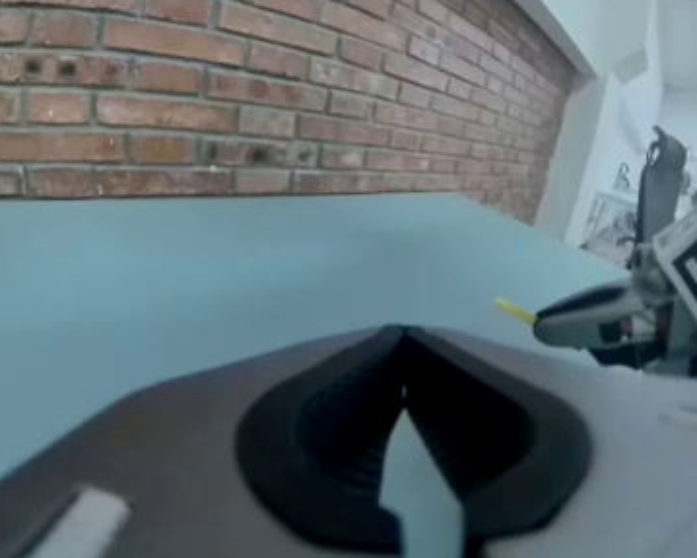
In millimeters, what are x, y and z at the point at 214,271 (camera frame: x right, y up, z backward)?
(-163, 4, -359)

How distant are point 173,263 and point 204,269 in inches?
1.57

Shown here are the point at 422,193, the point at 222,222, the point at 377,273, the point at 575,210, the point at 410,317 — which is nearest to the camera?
the point at 410,317

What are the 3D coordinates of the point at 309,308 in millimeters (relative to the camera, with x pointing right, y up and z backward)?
(-43, -33, -343)

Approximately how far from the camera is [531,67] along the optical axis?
2.513 feet

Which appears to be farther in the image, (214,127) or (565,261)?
(565,261)

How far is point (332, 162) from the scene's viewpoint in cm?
60.1

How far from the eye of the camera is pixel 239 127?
468mm

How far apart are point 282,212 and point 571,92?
5.151ft

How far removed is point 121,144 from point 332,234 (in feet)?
1.246

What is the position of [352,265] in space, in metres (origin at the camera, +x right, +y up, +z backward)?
(0.005, 0.019, -0.431)

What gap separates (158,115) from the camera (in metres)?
0.392

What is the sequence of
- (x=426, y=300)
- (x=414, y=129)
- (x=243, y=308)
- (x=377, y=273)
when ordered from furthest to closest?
1. (x=414, y=129)
2. (x=377, y=273)
3. (x=426, y=300)
4. (x=243, y=308)

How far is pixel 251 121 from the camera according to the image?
0.471 m

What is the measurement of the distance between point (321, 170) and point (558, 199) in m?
1.372

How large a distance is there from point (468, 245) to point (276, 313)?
39.3 centimetres

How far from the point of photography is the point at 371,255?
46.2 cm

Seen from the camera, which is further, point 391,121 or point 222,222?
point 391,121

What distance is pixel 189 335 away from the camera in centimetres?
27.5

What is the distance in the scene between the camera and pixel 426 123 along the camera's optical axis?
0.671 meters

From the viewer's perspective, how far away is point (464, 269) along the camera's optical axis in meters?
0.472

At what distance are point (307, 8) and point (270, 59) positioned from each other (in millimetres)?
119
